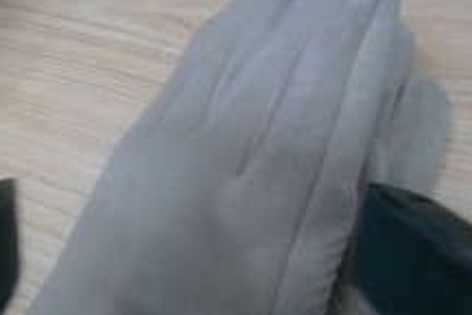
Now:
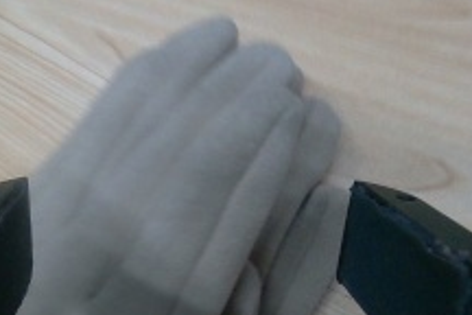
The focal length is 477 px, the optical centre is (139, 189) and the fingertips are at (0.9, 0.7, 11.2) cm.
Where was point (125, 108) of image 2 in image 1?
[202, 64]
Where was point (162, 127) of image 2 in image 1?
[243, 70]
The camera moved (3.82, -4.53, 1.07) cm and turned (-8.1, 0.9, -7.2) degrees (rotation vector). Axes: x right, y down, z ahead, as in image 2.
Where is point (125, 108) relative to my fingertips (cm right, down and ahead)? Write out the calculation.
Match in image 1: (202, 64)
Lens distortion: small
With the camera's turn undone = (202, 64) rotated by (8.1, -0.9, 7.2) degrees = (217, -2)
Shift in y = -2 - 108 = -110 px
Pixels from centre = -2 - 189 = -191 px
Depth = (focal length · move down - pixels from centre · move ahead) / shift = (477 · (-4.53) - (-191) · 1.07) / (-110) = (-2160.81 - (-204.37)) / (-110) = -1956.44 / (-110) = 17.8 cm
Right of the camera = (x - centre x) · depth / focal length = (125 - 139) · 17.8 / 477 = -0.5 cm
Down from the camera = (y - centre y) · depth / focal length = (108 - 189) · 17.8 / 477 = -3.0 cm
Offset = (right, down, depth) - fingertips = (-0.5, -3.0, 17.8) - (0.9, 0.7, 11.2) = (-1.4, -3.7, 6.6) cm
If I closed now, would that point be between the fingertips? no
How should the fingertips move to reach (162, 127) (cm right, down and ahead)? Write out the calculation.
Match in image 1: (243, 70)
Lens distortion: small
With the camera's turn undone = (243, 70) rotated by (8.1, -0.9, 7.2) degrees = (259, 10)
Shift in y = 10 - 127 = -117 px
Pixels from centre = 10 - 189 = -179 px
Depth = (focal length · move down - pixels from centre · move ahead) / shift = (477 · (-4.53) - (-179) · 1.07) / (-117) = (-2160.81 - (-191.53)) / (-117) = -1969.28 / (-117) = 16.8 cm
Right of the camera = (x - centre x) · depth / focal length = (162 - 139) · 16.8 / 477 = 0.8 cm
Down from the camera = (y - centre y) · depth / focal length = (127 - 189) · 16.8 / 477 = -2.2 cm
Offset = (right, down, depth) - fingertips = (0.8, -2.2, 16.8) - (0.9, 0.7, 11.2) = (-0.1, -2.9, 5.6) cm
If I closed now, would that point be between the fingertips? no
